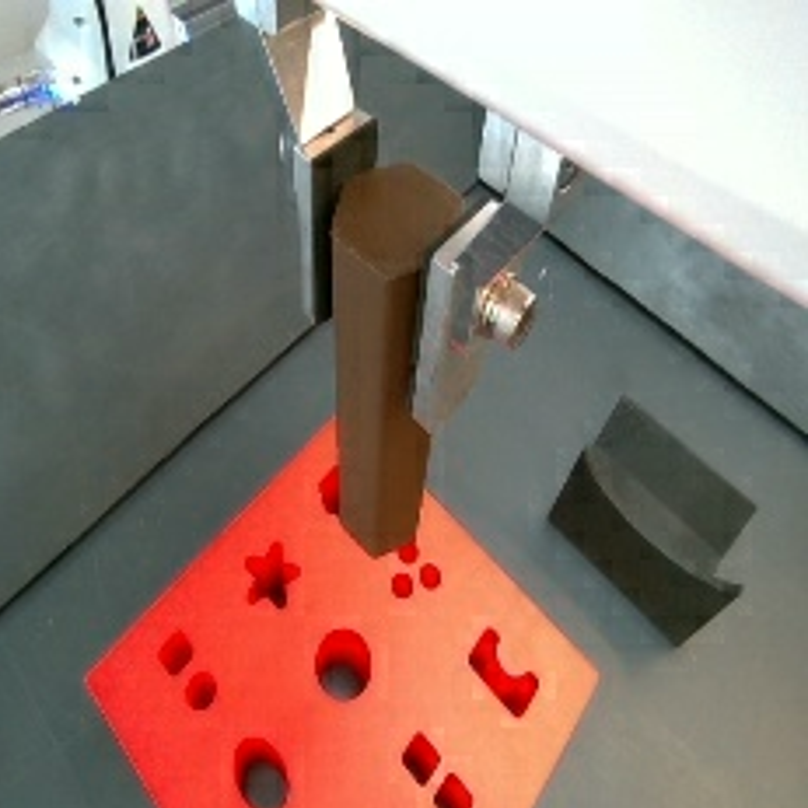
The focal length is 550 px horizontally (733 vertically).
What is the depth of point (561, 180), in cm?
9.9
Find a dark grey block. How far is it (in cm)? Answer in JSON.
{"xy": [652, 508], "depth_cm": 45.6}
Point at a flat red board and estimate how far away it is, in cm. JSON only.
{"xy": [351, 666], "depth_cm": 38.8}
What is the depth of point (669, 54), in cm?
6.1
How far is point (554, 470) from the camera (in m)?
0.48
